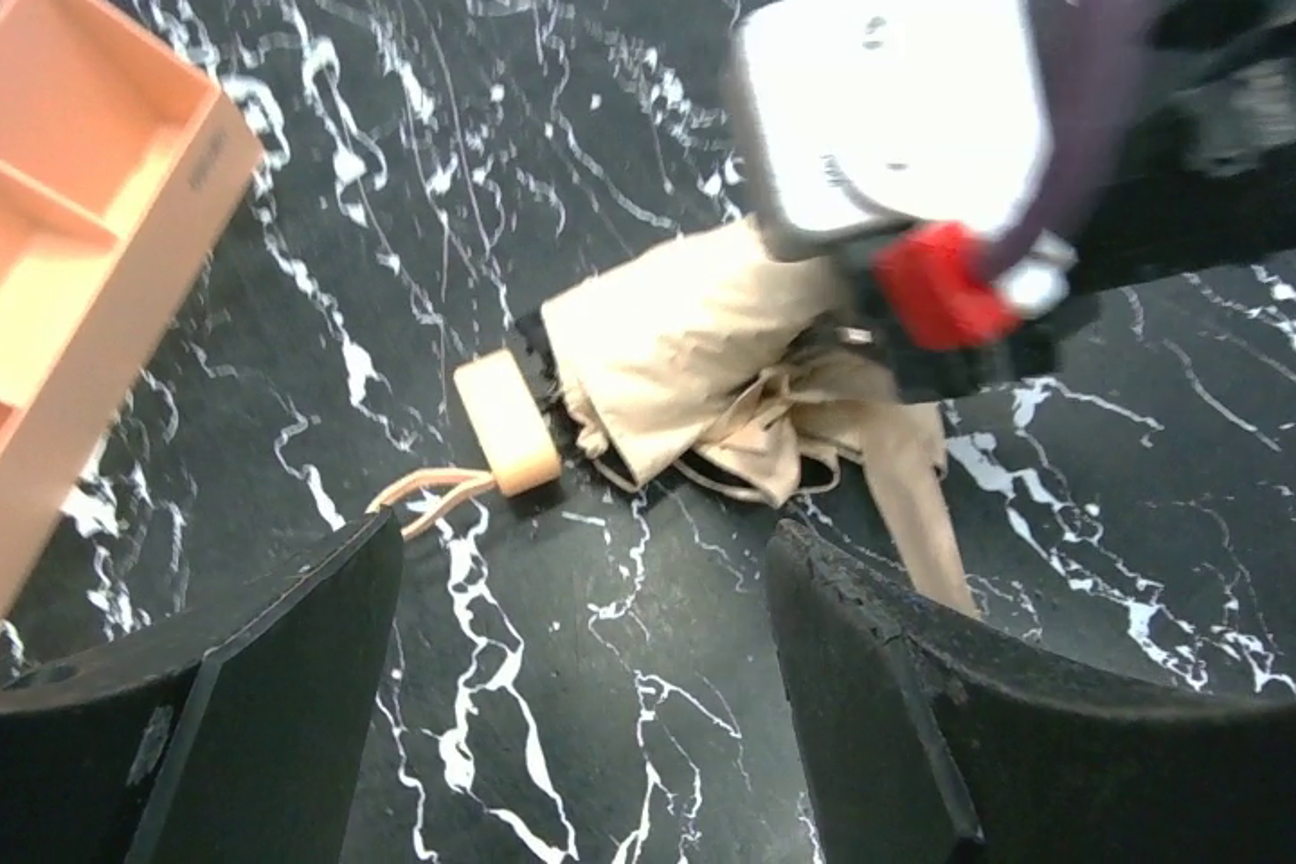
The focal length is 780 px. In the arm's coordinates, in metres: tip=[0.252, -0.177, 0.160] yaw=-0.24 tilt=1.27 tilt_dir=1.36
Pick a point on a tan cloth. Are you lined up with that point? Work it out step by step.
Tan cloth: at (674, 332)
Spot straight below the gripper: (619, 638)
Offset right in the picture ≈ 0.023 m
Offset up in the picture ≈ 0.092 m
Picture right, in the arm's axes = (cos(yaw), sin(yaw)) = (cos(-0.24), sin(-0.24)) = (0.971, -0.238)
Picture up, in the arm's axes = (-sin(yaw), cos(yaw)) = (0.238, 0.971)
Move = offset right × picture right + offset up × picture up = 0.023 × (0.971, -0.238) + 0.092 × (0.238, 0.971) = (0.044, 0.084) m
New position = tip + move = (0.252, -0.177) + (0.044, 0.084) = (0.296, -0.093) m
Length of the move = √(0.044² + 0.084²) = 0.095 m
Lined up (within 0.02 m)? 0.095 ≥ 0.02, so no
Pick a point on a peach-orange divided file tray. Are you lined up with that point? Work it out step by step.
Peach-orange divided file tray: at (38, 197)
Spot straight below the gripper: (619, 638)
Offset right in the picture ≈ -0.225 m
Offset up in the picture ≈ 0.166 m
Picture right, in the arm's axes = (cos(yaw), sin(yaw)) = (cos(-0.24), sin(-0.24)) = (0.971, -0.238)
Picture up, in the arm's axes = (-sin(yaw), cos(yaw)) = (0.238, 0.971)
Move = offset right × picture right + offset up × picture up = -0.225 × (0.971, -0.238) + 0.166 × (0.238, 0.971) = (-0.179, 0.215) m
New position = tip + move = (0.252, -0.177) + (-0.179, 0.215) = (0.073, 0.038) m
Length of the move = √((-0.179)² + 0.215²) = 0.280 m
Lined up (within 0.02 m)? 0.280 ≥ 0.02, so no
